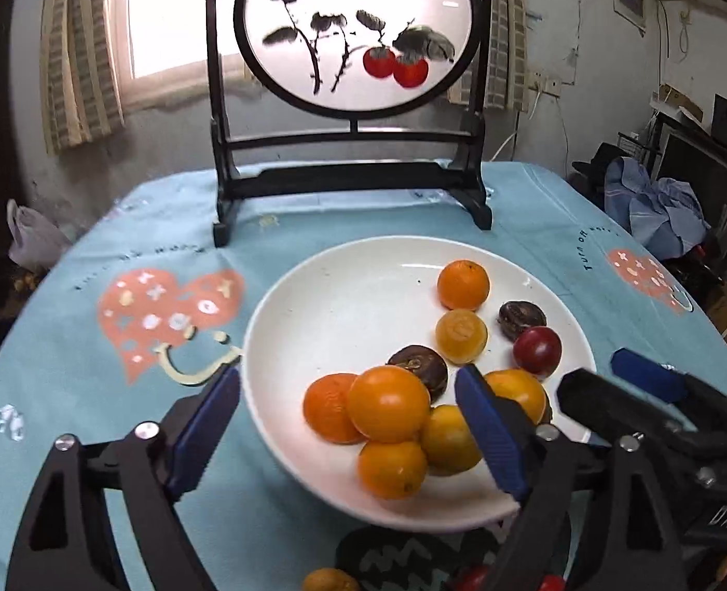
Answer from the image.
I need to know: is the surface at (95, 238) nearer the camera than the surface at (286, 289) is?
no

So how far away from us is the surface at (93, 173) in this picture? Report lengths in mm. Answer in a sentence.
By my estimate, the surface at (93, 173) is 798 mm from the camera.

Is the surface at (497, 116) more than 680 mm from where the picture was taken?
yes

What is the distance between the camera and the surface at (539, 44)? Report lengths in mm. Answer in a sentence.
The range from the camera to the surface at (539, 44) is 748 mm.

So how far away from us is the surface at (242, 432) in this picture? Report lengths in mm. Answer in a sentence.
From the viewpoint of this photo, the surface at (242, 432) is 180 mm away.

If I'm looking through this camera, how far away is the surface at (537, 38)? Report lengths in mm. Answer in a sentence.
The camera sees the surface at (537, 38) at a depth of 734 mm.

